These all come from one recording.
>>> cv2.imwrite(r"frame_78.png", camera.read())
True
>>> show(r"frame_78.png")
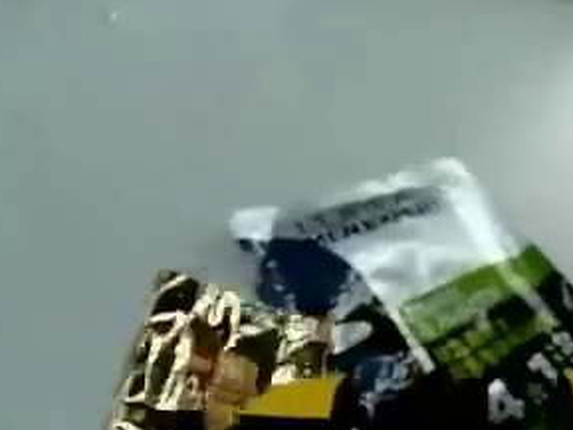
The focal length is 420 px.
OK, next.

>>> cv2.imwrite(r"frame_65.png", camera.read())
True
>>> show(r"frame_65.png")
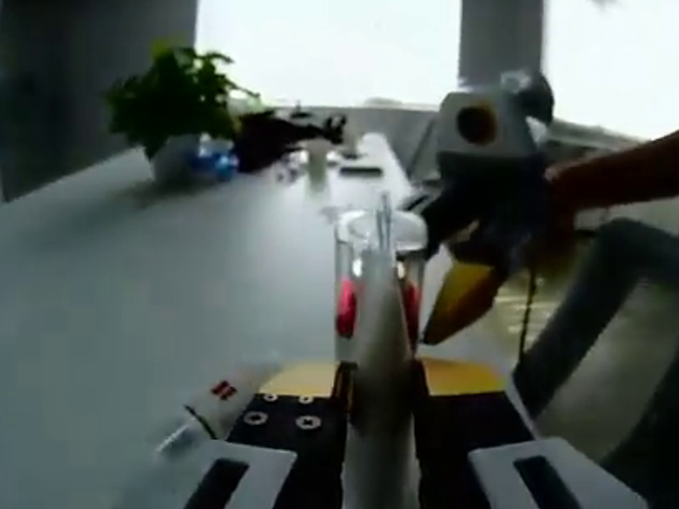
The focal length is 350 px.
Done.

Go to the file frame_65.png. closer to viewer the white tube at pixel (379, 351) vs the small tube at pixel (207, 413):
The white tube.
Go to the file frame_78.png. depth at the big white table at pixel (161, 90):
25.5 centimetres.
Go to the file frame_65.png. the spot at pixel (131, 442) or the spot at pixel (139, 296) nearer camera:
The spot at pixel (131, 442).
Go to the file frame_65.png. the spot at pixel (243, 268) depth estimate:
45.1 centimetres.
